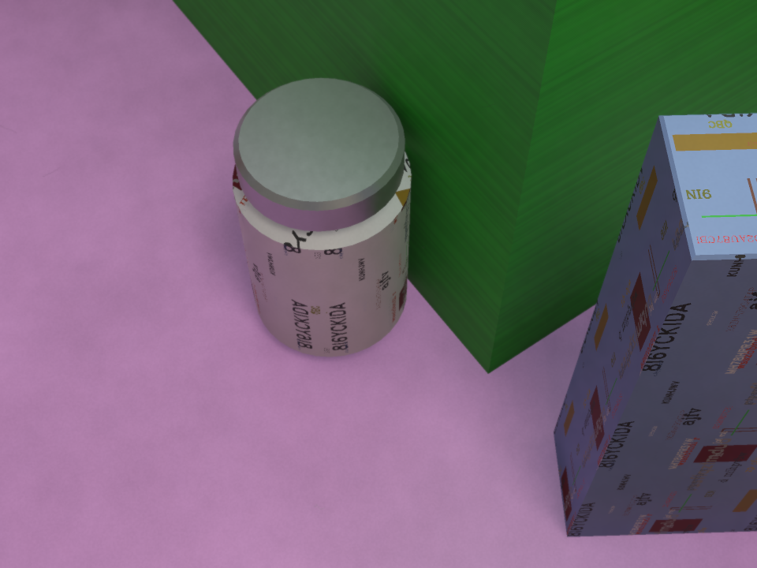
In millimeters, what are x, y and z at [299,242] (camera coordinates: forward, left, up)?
(336, 26, 13)

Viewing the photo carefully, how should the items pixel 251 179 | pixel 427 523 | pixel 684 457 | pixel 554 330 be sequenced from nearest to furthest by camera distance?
pixel 684 457
pixel 251 179
pixel 427 523
pixel 554 330

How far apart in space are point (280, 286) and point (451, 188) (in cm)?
6.9

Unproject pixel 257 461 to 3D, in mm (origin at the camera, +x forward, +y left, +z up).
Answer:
(381, 44, -65)

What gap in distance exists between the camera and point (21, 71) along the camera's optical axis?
48.5 cm

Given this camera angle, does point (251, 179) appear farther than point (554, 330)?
No

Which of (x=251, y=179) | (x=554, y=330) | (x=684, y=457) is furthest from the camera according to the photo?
(x=554, y=330)

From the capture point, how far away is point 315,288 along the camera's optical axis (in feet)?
1.168

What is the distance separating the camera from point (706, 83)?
326 mm

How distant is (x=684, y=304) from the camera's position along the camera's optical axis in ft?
0.762

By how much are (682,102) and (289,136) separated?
12.4cm

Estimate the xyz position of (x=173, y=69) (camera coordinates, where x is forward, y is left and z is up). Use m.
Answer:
(0.485, 0.095, 0.099)

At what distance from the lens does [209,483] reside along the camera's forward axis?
0.377 metres

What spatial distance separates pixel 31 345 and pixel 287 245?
0.132m

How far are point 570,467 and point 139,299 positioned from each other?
0.597ft

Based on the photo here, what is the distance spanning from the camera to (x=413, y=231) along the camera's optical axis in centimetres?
39.1

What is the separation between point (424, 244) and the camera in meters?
0.389

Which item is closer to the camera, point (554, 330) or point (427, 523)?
point (427, 523)

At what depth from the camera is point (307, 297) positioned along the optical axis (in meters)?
0.362

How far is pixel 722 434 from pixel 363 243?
0.124m

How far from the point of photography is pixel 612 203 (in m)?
0.350

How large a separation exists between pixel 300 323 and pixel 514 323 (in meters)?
0.077

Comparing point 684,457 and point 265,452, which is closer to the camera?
point 684,457
